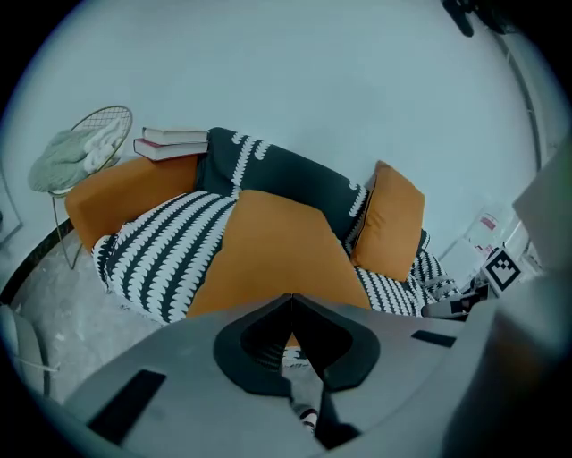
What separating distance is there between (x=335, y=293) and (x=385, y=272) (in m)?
0.498

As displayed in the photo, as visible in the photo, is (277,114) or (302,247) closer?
(302,247)

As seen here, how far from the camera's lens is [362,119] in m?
0.470

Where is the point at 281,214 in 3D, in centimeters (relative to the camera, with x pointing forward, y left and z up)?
(41.2, 2.0, 4.9)

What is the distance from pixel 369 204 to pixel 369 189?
143mm

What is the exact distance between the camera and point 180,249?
0.999ft

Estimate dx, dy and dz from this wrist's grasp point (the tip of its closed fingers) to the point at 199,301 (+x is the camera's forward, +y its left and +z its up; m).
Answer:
(0.046, 0.132, -0.047)

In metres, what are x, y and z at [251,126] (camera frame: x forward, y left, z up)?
(0.538, 0.175, 0.493)

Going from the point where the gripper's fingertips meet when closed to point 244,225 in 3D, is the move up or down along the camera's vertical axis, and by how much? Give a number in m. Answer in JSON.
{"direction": "up", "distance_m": 0.063}

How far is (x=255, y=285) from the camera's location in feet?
0.634

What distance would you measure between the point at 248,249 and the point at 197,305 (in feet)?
0.404

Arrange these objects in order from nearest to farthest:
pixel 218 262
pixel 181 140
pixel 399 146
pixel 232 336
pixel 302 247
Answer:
pixel 232 336 → pixel 218 262 → pixel 302 247 → pixel 181 140 → pixel 399 146

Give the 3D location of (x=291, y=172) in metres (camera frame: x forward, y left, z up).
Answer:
(0.579, -0.015, 0.261)

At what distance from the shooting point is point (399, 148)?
507 mm

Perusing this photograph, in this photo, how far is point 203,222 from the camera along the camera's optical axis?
16.20 inches

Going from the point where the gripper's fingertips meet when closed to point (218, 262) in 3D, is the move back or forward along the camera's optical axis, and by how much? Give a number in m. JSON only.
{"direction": "forward", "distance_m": 0.089}

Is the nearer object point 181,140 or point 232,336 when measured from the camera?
point 232,336

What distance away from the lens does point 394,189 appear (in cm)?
51.8

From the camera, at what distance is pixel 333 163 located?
602 mm

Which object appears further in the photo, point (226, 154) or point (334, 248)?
point (226, 154)

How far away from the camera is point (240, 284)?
0.611 ft

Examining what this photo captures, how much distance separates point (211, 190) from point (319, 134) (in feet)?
1.895

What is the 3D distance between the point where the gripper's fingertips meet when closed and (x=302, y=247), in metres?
0.203

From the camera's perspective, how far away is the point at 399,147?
50.2cm

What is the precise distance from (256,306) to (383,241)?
1.975 feet

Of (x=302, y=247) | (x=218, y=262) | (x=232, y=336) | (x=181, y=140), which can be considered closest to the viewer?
(x=232, y=336)

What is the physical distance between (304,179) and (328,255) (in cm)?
39.8
